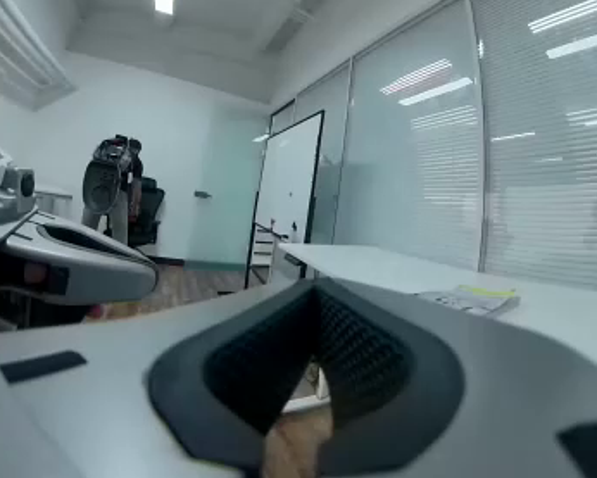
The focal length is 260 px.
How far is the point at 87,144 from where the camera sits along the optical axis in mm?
2511

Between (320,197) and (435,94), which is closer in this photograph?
(435,94)

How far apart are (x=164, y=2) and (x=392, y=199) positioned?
2.694m

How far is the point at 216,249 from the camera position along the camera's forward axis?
3.434 metres

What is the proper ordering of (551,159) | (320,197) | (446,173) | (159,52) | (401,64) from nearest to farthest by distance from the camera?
(551,159) → (446,173) → (401,64) → (320,197) → (159,52)

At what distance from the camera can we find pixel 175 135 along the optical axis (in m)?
2.959

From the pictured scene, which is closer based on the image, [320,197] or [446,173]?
[446,173]

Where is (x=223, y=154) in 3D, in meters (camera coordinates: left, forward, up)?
(1.016, 3.273, 1.081)

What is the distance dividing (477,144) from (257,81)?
3347 mm

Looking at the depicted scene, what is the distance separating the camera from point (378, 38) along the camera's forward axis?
56.09 inches

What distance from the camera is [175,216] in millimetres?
3136

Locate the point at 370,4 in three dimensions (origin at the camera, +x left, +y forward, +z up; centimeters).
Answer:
(-59.6, 149.9, 187.4)

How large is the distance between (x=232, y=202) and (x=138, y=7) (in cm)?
297.4

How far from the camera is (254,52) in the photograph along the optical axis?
3.193 m

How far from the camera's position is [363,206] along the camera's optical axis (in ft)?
5.359

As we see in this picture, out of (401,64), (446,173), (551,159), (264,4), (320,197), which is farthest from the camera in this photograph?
(264,4)

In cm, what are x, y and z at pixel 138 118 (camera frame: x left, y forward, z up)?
(203.1, 272.2, 136.8)

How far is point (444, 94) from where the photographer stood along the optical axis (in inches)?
41.60

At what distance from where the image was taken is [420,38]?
3.749ft

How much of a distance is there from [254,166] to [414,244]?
272.1 cm

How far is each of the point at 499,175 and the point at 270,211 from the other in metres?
1.655

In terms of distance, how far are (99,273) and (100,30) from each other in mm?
4170

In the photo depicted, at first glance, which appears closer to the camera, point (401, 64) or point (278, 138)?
point (401, 64)
